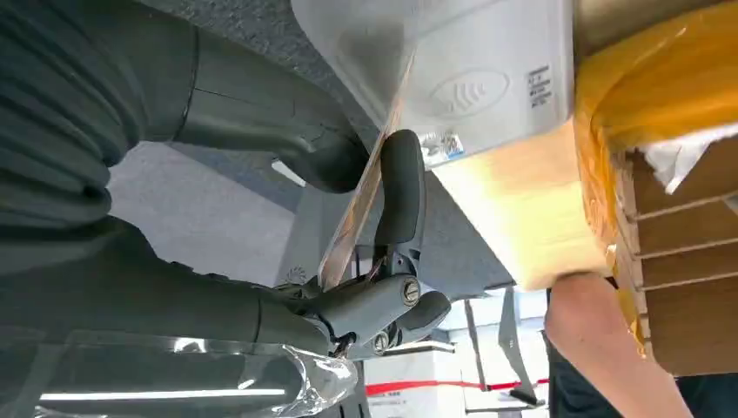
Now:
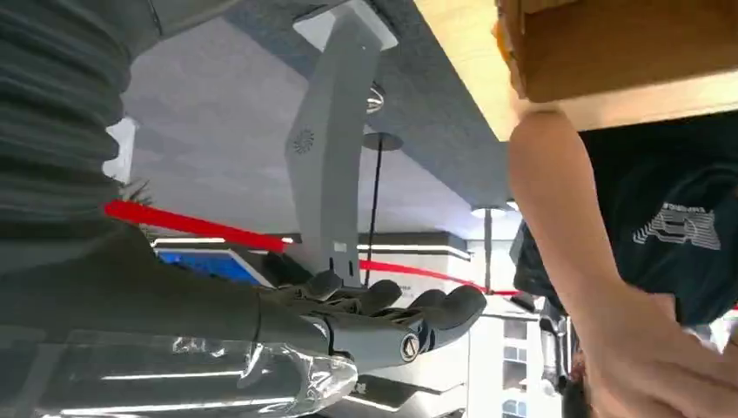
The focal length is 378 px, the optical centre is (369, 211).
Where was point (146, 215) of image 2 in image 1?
hidden
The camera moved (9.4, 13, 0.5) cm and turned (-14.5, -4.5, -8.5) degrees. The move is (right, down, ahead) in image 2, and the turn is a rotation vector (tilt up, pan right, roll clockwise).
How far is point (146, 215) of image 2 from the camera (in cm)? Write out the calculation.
Same point in image 1: hidden, so can't triangulate
Depth ≈ 125.8 cm
